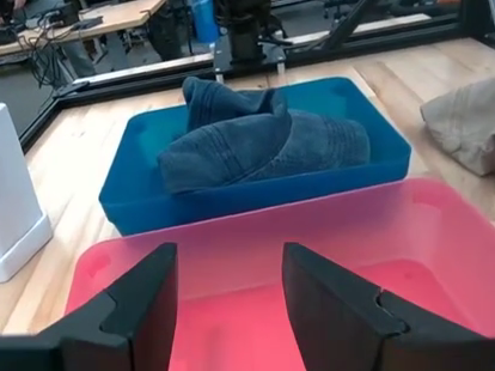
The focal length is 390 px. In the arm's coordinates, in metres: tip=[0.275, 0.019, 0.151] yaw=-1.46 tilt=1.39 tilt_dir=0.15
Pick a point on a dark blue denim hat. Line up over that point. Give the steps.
Dark blue denim hat: pixel (260, 144)
Going straight down, the gripper lands: below the image
Gap right in the image ≈ 0.030 m
Gap up in the image ≈ 0.214 m
Image right, in the arm's axes = (cos(yaw), sin(yaw)) = (cos(-1.46), sin(-1.46)) = (0.111, -0.994)
Image up, in the arm's axes = (-sin(yaw), cos(yaw)) = (0.994, 0.111)
Move = gap right × image right + gap up × image up = 0.030 × (0.111, -0.994) + 0.214 × (0.994, 0.111) = (0.216, -0.006) m
Goal = tip + move = (0.275, 0.019) + (0.216, -0.006) = (0.491, 0.013) m
Length of the move = √(0.216² + (-0.006)²) = 0.216 m
Lined up already (within 0.02 m)? 0.216 ≥ 0.02, so no
